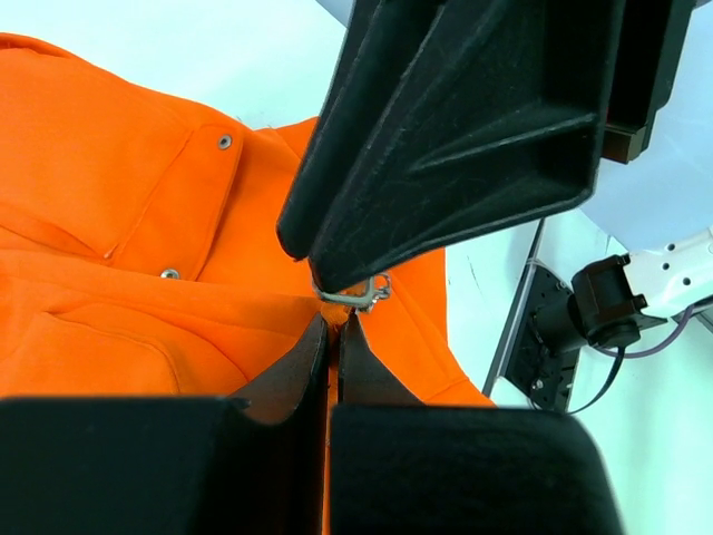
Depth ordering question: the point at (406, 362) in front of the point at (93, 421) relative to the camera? no
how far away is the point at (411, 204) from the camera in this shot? 10.7 cm
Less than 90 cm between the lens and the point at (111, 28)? yes
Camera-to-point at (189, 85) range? 46.9 cm
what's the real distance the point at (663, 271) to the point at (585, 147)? 38.8 cm
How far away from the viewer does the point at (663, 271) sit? 41.1 cm
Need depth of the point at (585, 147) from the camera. 10.6 cm
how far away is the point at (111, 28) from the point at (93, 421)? 54.7 cm
